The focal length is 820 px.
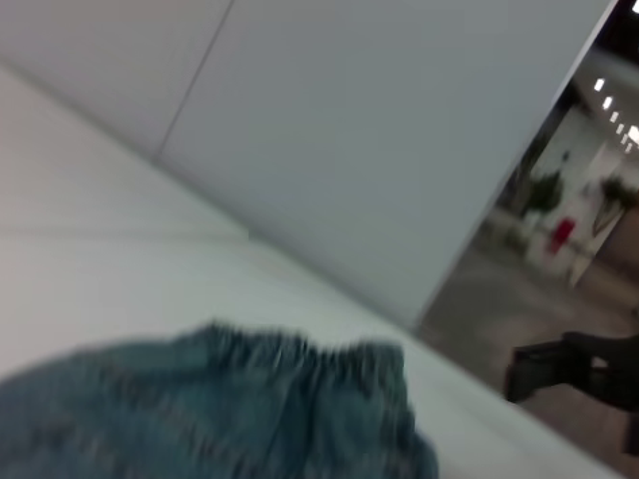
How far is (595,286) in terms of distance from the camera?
5.417m

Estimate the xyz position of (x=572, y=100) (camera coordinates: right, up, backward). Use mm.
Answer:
(1550, 854, -5097)

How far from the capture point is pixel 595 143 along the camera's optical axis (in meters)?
5.080

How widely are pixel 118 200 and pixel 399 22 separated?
0.362 metres

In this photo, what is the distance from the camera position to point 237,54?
0.987 metres

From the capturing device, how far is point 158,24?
1027 millimetres

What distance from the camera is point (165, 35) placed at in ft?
3.358

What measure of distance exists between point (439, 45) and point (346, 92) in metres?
0.115

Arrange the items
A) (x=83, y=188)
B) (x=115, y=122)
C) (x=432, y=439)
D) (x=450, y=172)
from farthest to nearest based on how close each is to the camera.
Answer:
(x=115, y=122) → (x=450, y=172) → (x=83, y=188) → (x=432, y=439)

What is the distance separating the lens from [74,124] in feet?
3.287

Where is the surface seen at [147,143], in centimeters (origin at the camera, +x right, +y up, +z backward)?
(-21.4, 12.0, -103.6)

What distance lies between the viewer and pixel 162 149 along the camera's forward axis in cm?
102.7

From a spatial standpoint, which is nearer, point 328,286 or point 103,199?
point 103,199

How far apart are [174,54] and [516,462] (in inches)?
24.98

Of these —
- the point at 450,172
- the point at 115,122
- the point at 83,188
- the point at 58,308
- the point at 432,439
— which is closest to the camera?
the point at 58,308

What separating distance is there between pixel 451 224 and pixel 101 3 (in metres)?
0.531

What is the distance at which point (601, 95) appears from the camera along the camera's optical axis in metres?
5.047

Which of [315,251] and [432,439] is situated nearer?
[432,439]

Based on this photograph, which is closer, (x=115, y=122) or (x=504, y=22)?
(x=504, y=22)

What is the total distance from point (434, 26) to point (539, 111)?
147mm

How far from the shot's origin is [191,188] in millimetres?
1010

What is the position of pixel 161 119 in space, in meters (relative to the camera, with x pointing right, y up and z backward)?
(-0.196, 0.149, -1.028)

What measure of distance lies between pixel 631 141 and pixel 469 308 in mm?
1720
